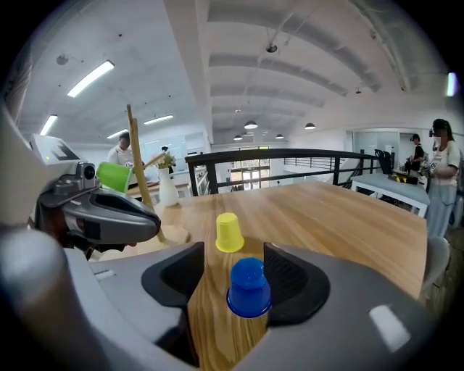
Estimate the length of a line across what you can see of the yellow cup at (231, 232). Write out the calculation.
True size ≈ 5.4 cm
Edges: (217, 232), (240, 232)
Size in the image = 240 - 217 = 23 px
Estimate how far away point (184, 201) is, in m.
0.605
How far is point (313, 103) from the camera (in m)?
3.879
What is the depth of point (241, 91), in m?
3.477
